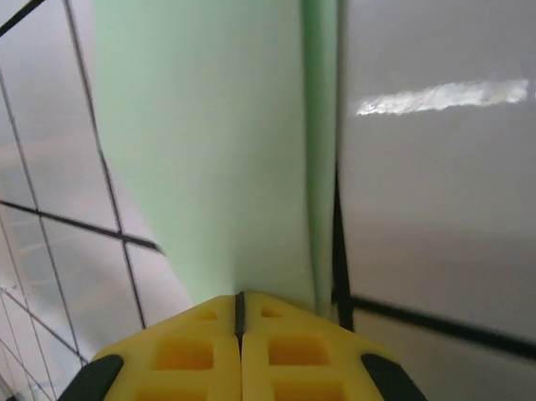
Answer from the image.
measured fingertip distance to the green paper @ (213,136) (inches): 1.8
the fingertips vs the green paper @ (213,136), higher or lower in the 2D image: lower
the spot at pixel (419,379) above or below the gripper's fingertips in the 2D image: below
